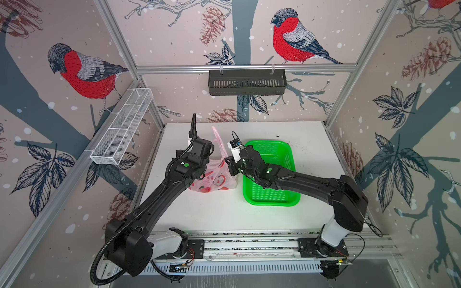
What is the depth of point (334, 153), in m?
1.087
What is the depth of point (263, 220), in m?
0.833
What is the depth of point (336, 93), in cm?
110.6
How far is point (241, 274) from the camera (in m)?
0.688
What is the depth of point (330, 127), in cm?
127.9
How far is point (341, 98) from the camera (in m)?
1.112
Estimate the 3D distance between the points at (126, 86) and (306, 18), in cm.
97.0
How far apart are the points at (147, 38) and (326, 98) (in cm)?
108.8
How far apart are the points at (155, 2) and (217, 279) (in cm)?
117.7
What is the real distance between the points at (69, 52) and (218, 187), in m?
0.788
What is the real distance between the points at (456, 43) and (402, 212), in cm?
61.2
